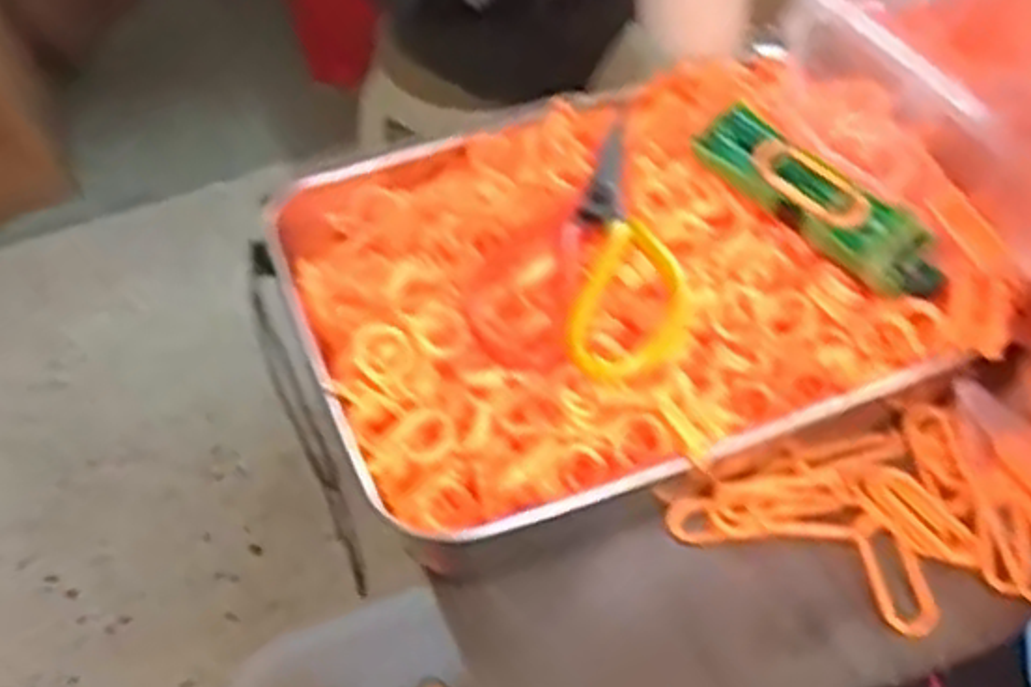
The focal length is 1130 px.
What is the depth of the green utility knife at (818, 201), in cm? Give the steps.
Opposite edges: (711, 121), (943, 287)
Real span across the line of sight ≈ 12.5 cm
Span in pixels = sqrt((943 - 711)^2 + (287 - 121)^2) = 285 px
Distance = focal length * real span / span in pixels = 1130 * 12.5 / 285 = 49.6 cm
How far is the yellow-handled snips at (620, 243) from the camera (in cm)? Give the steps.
Opposite edges: (618, 123), (596, 380)
Real span across the line of sight ≈ 11.2 cm
Span in pixels = sqrt((618 - 596)^2 + (380 - 123)^2) = 258 px
Distance = focal length * real span / span in pixels = 1130 * 11.2 / 258 = 49.1 cm
